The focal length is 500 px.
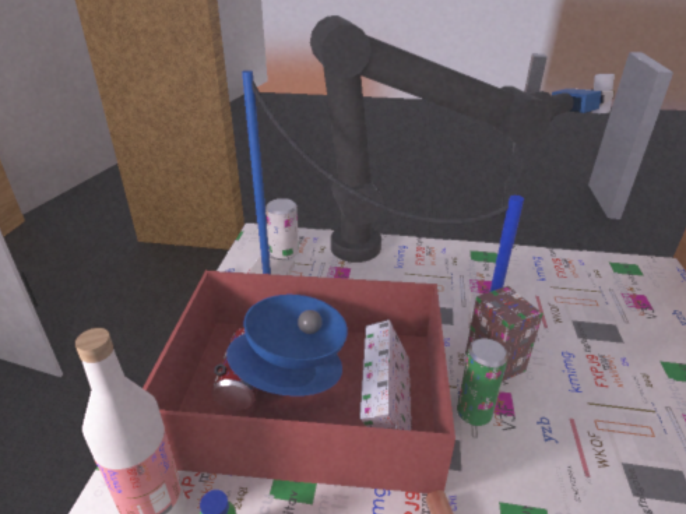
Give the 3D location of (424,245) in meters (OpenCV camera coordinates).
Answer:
(0.188, -0.028, 1.159)

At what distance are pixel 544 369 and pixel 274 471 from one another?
1.558 feet

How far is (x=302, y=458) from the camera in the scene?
645 mm

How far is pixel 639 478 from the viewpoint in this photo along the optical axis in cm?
68.7

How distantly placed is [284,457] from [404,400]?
0.19 meters

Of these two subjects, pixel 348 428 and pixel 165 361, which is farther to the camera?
pixel 165 361

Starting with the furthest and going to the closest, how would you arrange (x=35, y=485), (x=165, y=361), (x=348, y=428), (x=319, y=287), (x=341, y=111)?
(x=35, y=485) > (x=341, y=111) > (x=319, y=287) > (x=165, y=361) > (x=348, y=428)

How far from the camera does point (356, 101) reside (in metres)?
0.92

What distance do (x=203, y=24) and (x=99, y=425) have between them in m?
1.93

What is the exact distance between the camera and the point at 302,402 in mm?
780

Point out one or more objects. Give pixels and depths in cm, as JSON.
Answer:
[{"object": "box", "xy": [386, 380], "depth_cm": 69.3}, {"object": "can", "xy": [282, 228], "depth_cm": 105.6}, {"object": "bottle", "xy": [129, 443], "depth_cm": 50.8}]

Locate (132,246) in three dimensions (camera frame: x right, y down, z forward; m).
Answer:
(-1.151, -0.057, 2.689)

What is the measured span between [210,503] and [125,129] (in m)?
2.20

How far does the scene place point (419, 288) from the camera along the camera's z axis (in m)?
0.84

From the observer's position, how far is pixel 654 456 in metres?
0.71

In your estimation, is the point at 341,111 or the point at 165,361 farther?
the point at 341,111

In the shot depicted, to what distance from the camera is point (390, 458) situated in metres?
0.63

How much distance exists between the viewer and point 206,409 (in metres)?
0.77
